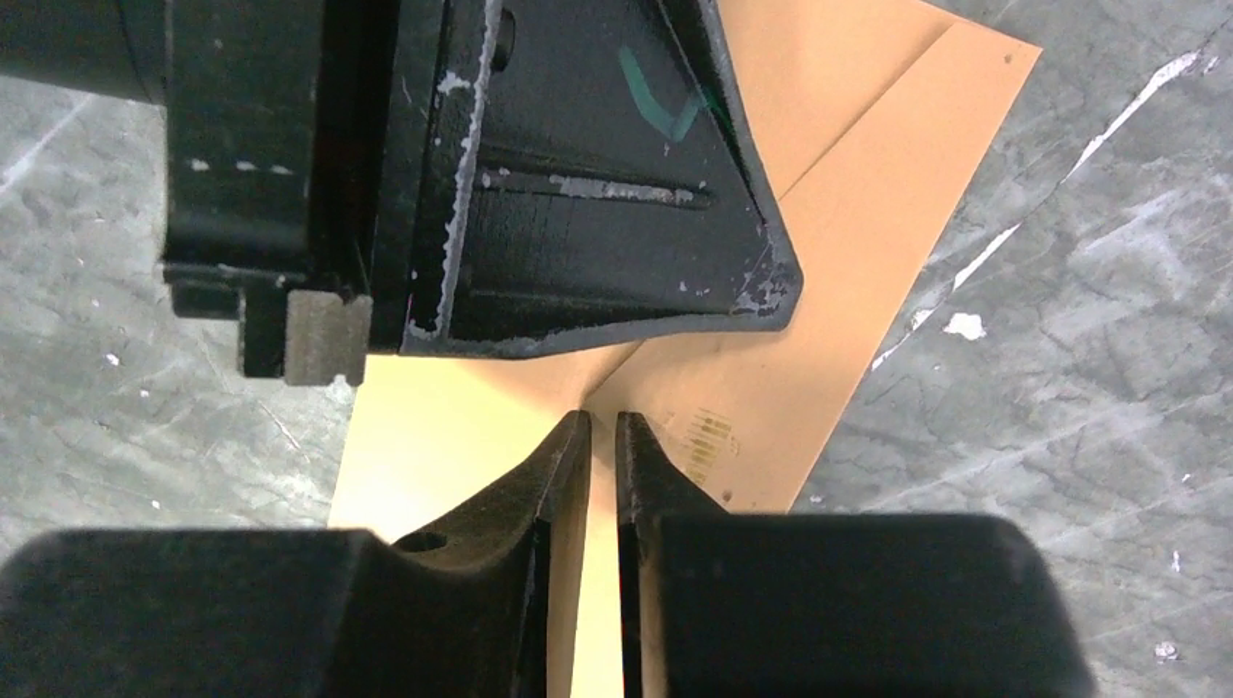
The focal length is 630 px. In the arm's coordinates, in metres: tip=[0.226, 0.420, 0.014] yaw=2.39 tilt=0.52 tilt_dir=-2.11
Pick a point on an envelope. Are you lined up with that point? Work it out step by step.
Envelope: at (880, 83)
Where the gripper would land: (607, 414)
Gap right in the picture ~ 0.055 m
Gap up in the picture ~ 0.075 m
Picture right, in the arm's axes = (cos(yaw), sin(yaw)) = (cos(2.39), sin(2.39)) = (-0.731, 0.683)
Picture up, in the arm's axes = (-sin(yaw), cos(yaw)) = (-0.683, -0.731)
Move = gap right * picture right + gap up * picture up = 0.055 * (-0.731, 0.683) + 0.075 * (-0.683, -0.731) = (-0.091, -0.017) m
Target = tip + move = (0.226, 0.420) + (-0.091, -0.017) = (0.135, 0.403) m
Length of the move = sqrt((-0.091)**2 + (-0.017)**2) = 0.093 m
Lined up (within 0.02 m)? 0.093 >= 0.02, so no
